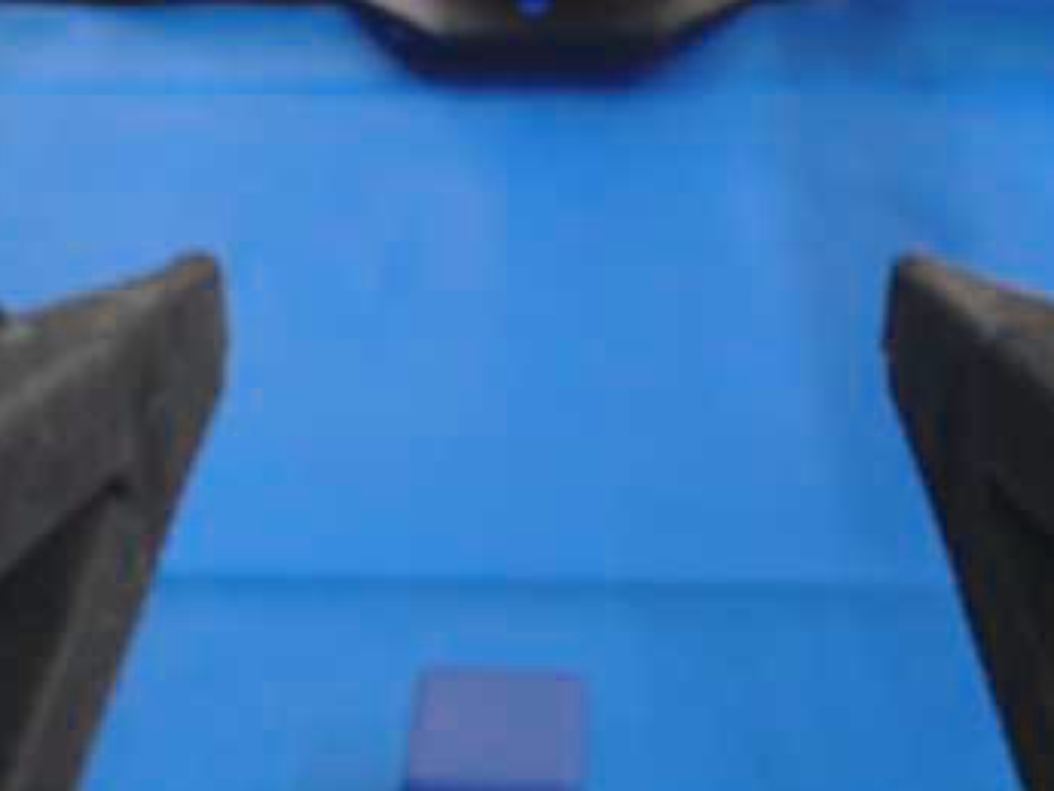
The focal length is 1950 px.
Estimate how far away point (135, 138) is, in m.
0.712
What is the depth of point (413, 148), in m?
0.710
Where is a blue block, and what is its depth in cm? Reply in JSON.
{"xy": [499, 737], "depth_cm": 43.5}
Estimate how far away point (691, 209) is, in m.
0.681
